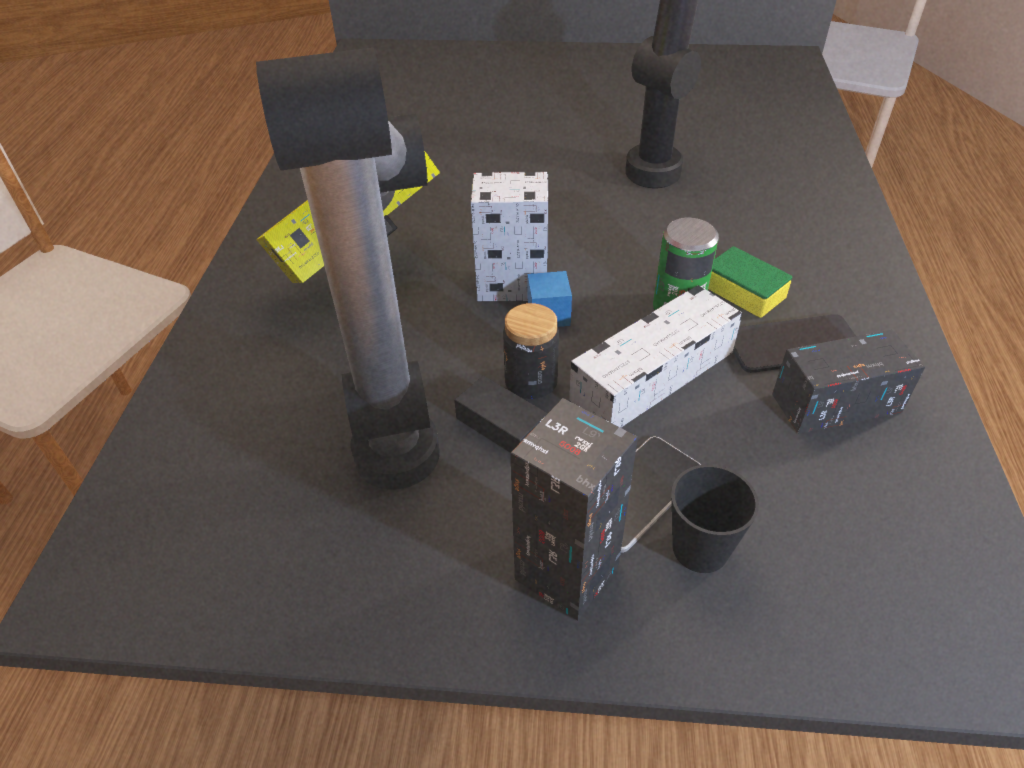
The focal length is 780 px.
1. depth of the box at [846, 380]
Report lengths in centimeters. A rough figure will do. Digits only.
82
2. Give me the range from the camera to the cup at [711, 510]. Report lengths in centimeters. A rough figure will do. Digits only.
77
3. What's the distance from my viewpoint to the jar at [531, 350] (centimeters)? A rough figure will do. Digits only.
85
4. Would you say point [28, 446] sits under 90 centimetres away from the camera? Yes or no?
No.
5. Distance from camera to point [650, 330]: does it exceed 200 centimetres? Yes or no?
No.
6. Say whether point [191, 407] is located less than 160 centimetres from the camera that shot this. Yes or no?
Yes.
7. hey which is further back, point [640, 301] or point [654, 510]
point [640, 301]
